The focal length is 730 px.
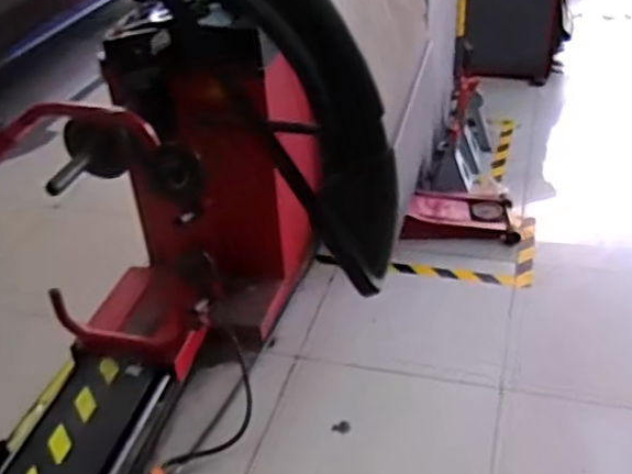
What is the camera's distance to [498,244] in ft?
8.416

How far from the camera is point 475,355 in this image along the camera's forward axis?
7.333 feet

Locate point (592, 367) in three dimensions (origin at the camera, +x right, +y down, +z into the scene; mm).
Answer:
(831, 394, 2156)

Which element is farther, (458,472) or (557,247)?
(557,247)

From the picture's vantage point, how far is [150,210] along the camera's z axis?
2.226 m

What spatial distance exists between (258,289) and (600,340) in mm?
1096

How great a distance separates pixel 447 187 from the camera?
2932mm

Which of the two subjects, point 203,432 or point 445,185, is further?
point 445,185

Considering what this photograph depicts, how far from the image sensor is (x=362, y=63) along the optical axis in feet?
4.003

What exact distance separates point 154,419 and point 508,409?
0.963 metres

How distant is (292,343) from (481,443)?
2.215 feet

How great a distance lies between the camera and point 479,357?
7.290ft

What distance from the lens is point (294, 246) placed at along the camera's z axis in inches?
94.88

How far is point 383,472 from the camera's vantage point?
6.138ft

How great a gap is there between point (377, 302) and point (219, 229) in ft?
1.875

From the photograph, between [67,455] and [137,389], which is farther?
[137,389]

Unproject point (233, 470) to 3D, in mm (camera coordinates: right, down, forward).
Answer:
(-211, 606, 1892)

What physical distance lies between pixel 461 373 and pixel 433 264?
21.63 inches

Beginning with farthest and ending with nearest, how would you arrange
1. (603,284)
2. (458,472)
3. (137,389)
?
(603,284)
(137,389)
(458,472)

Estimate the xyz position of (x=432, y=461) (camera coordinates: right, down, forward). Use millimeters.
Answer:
(302, 579, 1862)

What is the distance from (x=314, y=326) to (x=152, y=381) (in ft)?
1.779

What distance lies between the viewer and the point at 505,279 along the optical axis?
244.5 cm

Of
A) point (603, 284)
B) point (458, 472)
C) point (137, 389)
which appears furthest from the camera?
point (603, 284)
